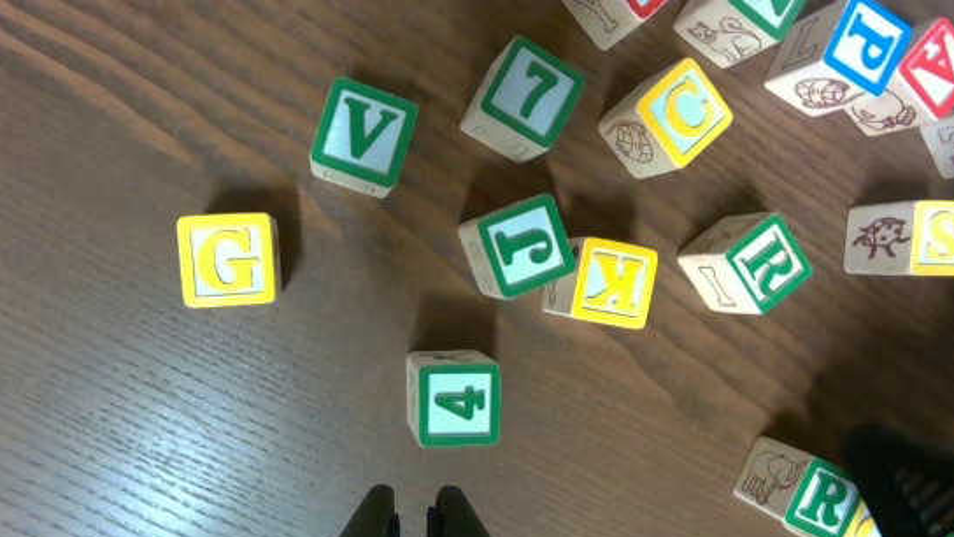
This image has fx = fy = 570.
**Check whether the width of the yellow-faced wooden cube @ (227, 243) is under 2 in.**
yep

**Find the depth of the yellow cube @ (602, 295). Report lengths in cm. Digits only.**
21.0

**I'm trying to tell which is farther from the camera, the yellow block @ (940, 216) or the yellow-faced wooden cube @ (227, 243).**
yellow block

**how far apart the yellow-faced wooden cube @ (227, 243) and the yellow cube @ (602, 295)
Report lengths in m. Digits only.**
0.134

